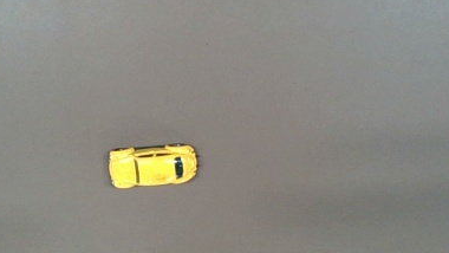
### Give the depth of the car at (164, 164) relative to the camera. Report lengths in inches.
21 inches.

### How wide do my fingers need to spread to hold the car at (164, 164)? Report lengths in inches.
Just about 2 inches.

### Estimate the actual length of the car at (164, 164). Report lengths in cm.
Maybe 10 centimetres.

